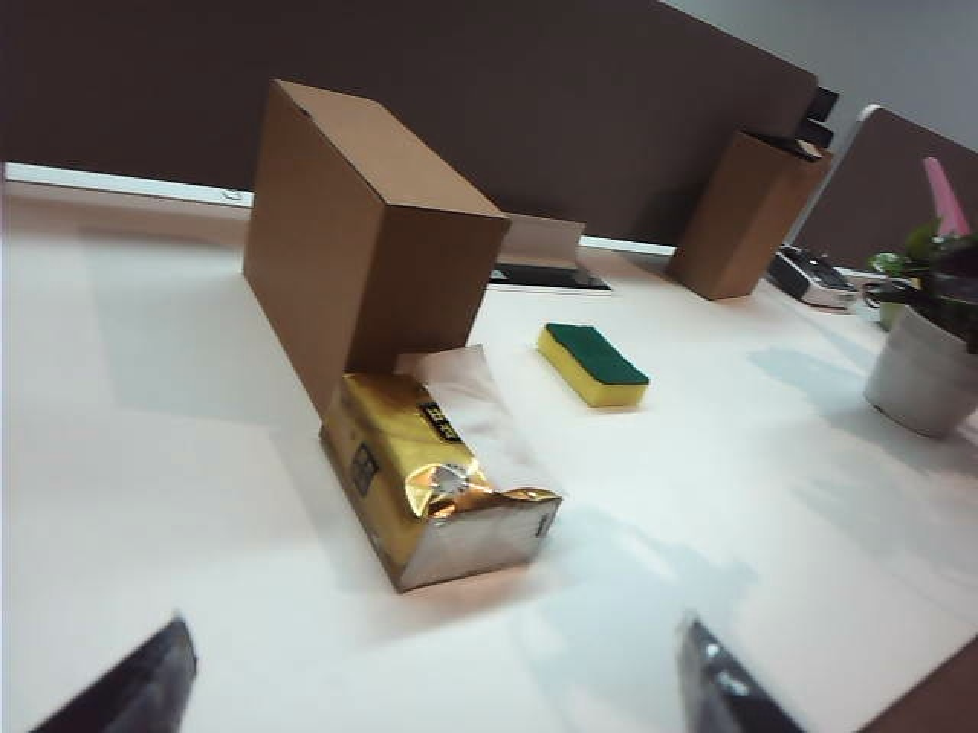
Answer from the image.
Q1. Which is at a greater distance from the camera, the tissue box or the sponge?
A1. The sponge, by depth.

Q2. Length of the sponge? Use centimetres.
A2. 12.0 cm or so.

Q3. Out of the potted plant and the brown holder, which is closer in?
A3. The nearer one is the potted plant.

